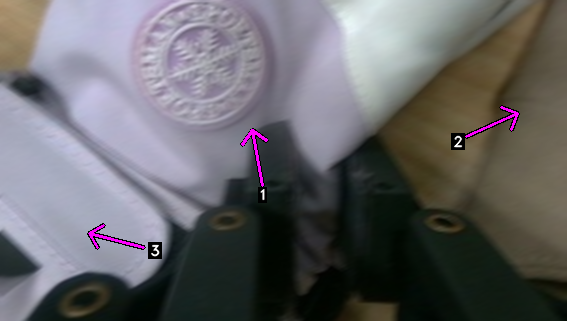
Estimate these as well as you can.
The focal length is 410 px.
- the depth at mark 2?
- 4.7in.
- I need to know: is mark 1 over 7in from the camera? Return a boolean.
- False
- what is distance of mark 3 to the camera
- 3.5in.
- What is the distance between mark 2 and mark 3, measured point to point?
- 4.6in.
